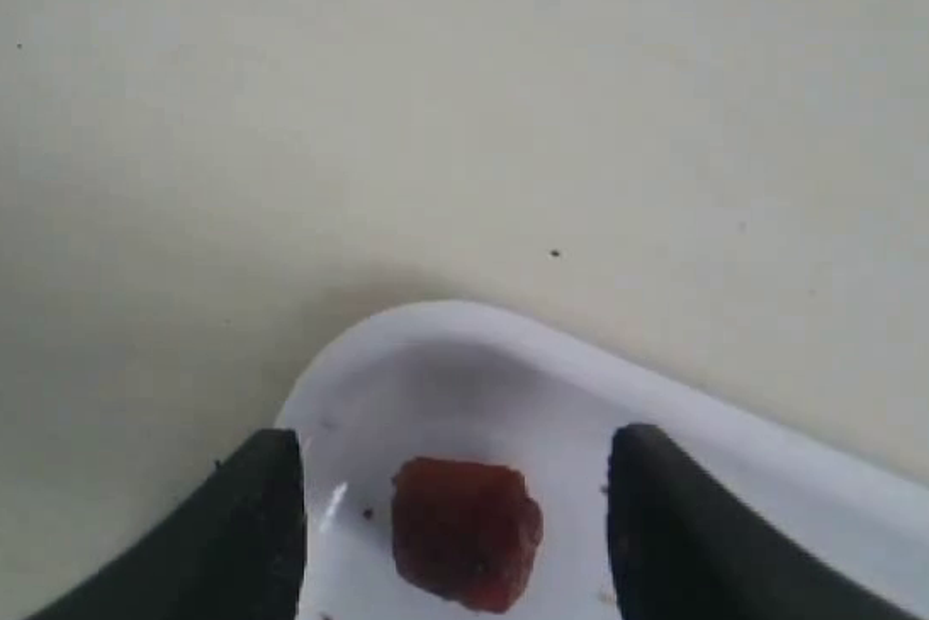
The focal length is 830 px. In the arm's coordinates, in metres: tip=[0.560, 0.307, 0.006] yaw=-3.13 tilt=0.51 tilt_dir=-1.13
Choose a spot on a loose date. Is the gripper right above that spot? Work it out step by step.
Loose date: at (466, 534)
Going straight down, the gripper lands at: (472, 479)
Error right in the picture ~ 0.000 m
Error up in the picture ~ -0.008 m
Picture right, in the arm's axes = (cos(yaw), sin(yaw)) = (cos(-3.13), sin(-3.13)) = (-1.000, -0.012)
Picture up, in the arm's axes = (-sin(yaw), cos(yaw)) = (0.012, -1.000)
Move = error right * picture right + error up * picture up = 0.000 * (-1.000, -0.012) + (-0.008) * (0.012, -1.000) = (0.000, 0.008) m
Goal = tip + move = (0.560, 0.307) + (0.000, 0.008) = (0.560, 0.315) m
Length of the move = sqrt(0.000**2 + 0.008**2) = 0.008 m
Lined up (within 0.02 m)? 0.008 < 0.02, so yes
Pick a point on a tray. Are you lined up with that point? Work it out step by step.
Tray: at (420, 338)
Going straight down, the gripper lands at: (472, 479)
Error right in the picture ~ -0.012 m
Error up in the picture ~ 0.022 m
Picture right, in the arm's axes = (cos(yaw), sin(yaw)) = (cos(-3.13), sin(-3.13)) = (-1.000, -0.012)
Picture up, in the arm's axes = (-sin(yaw), cos(yaw)) = (0.012, -1.000)
Move = error right * picture right + error up * picture up = -0.012 * (-1.000, -0.012) + 0.022 * (0.012, -1.000) = (0.012, -0.022) m
Goal = tip + move = (0.560, 0.307) + (0.012, -0.022) = (0.572, 0.285) m
Length of the move = sqrt(0.012**2 + (-0.022)**2) = 0.025 m
Lined up (within 0.02 m)? 0.025 >= 0.02, so no
